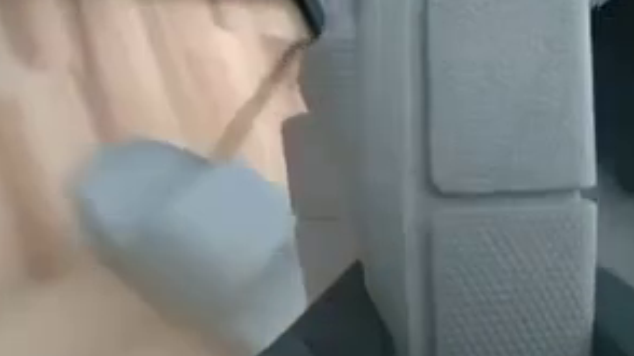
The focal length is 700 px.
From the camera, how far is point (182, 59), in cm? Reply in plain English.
63.1cm or so.
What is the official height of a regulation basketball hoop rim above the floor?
10 feet (about 3.05 metres)
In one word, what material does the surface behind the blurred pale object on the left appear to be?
Wood
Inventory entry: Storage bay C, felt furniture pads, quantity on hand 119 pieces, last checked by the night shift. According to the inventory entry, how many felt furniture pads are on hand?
119 pieces
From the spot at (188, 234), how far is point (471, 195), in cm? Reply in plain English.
Straight line: 34.4cm.
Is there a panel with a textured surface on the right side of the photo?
Yes, a textured panel is visible on the right side.
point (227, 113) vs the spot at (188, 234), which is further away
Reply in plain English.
Point (227, 113) is farther.
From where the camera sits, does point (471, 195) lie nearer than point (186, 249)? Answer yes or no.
Yes.
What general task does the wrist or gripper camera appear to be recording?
Picking up or moving an item
